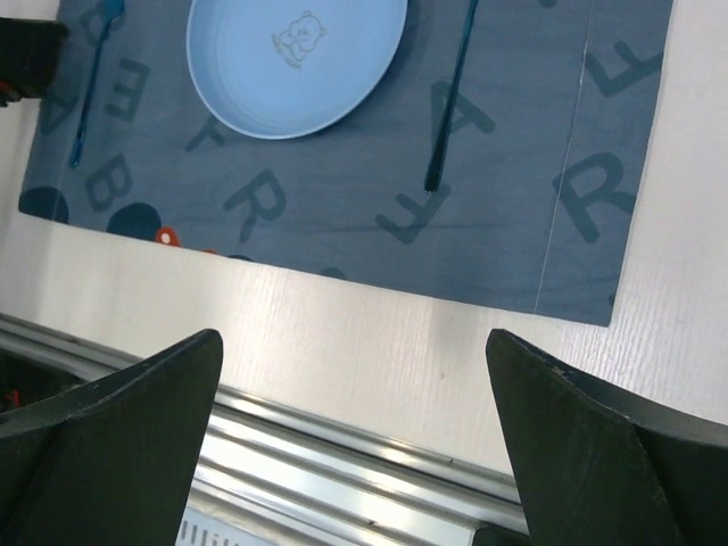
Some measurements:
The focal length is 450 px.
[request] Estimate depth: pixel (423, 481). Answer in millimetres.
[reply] 345 millimetres
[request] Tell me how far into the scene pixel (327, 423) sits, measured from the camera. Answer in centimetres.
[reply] 37.3 centimetres
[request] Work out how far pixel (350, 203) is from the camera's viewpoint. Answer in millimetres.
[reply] 369 millimetres
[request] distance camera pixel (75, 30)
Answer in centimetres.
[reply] 46.9 centimetres
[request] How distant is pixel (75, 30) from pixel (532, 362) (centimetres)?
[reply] 57.5 centimetres
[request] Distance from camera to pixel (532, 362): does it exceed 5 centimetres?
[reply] yes
